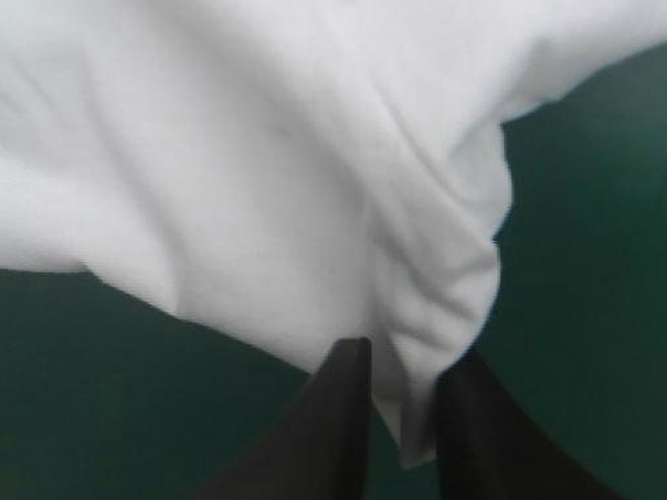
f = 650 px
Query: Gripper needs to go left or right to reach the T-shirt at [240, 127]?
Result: left
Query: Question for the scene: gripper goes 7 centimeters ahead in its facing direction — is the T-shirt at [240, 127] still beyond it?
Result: no
